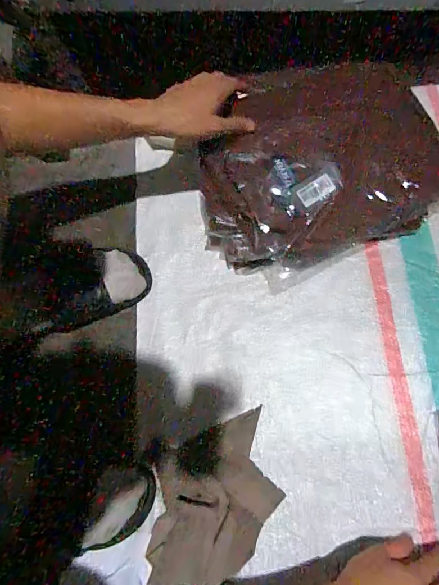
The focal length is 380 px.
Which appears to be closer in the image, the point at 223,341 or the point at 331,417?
the point at 331,417

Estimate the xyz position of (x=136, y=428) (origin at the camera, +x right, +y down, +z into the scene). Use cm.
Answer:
(-10.1, 17.6, 51.6)

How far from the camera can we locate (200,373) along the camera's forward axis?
53.6 centimetres

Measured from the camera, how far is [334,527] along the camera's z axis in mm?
450

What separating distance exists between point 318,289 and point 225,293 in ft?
0.45

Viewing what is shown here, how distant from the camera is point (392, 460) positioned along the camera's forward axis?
461mm

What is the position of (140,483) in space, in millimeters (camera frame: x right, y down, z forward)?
(-91, 235, 493)

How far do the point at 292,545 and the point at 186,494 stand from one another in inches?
5.55

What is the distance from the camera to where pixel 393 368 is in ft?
1.61

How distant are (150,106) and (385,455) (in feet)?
1.71

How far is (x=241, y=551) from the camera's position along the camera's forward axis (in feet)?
1.46

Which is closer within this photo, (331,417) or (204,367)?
(331,417)

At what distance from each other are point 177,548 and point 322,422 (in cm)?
22.6

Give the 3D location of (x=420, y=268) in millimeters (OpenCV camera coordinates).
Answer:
(303, -36, 522)

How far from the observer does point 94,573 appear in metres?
0.47

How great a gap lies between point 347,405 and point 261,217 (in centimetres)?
27.9

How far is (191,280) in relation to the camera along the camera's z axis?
0.58 metres

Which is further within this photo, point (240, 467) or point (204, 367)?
point (204, 367)

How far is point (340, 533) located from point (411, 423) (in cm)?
16.1

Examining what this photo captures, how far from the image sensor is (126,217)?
61.3 cm

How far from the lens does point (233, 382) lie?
524mm
